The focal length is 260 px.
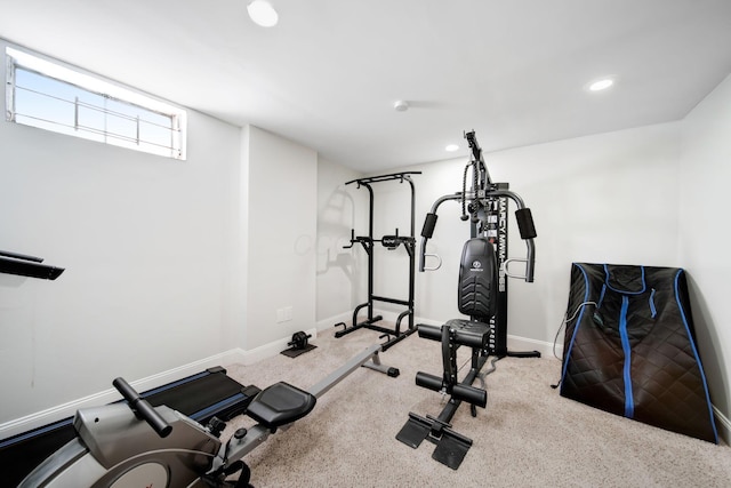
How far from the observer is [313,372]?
249 centimetres

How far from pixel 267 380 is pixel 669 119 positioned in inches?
170

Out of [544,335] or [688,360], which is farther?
[544,335]

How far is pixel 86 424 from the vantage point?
3.23 ft

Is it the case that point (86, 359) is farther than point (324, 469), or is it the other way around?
point (86, 359)

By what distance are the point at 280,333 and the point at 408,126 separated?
8.64 ft

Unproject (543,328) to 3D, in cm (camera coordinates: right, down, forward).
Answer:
(202, 96, 294)

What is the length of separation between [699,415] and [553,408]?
0.82 metres

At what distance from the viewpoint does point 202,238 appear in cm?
249

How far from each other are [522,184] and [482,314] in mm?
1788

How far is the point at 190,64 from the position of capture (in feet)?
5.72

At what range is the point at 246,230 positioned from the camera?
2658 millimetres

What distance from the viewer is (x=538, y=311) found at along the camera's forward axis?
9.73 ft

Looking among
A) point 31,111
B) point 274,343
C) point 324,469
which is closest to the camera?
point 324,469

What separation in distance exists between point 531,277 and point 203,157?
3092 mm

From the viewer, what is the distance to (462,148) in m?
3.15

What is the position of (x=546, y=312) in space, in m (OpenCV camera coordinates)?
(2.04, 0.77, 2.92)

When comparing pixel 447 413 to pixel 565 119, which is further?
pixel 565 119

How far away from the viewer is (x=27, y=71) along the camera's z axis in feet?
5.61

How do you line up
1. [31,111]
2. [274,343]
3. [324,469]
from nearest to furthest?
1. [324,469]
2. [31,111]
3. [274,343]

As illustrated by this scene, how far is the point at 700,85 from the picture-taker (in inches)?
72.7

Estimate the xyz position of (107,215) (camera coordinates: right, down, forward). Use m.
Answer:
(-1.94, -0.22, 1.95)

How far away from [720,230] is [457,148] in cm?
219
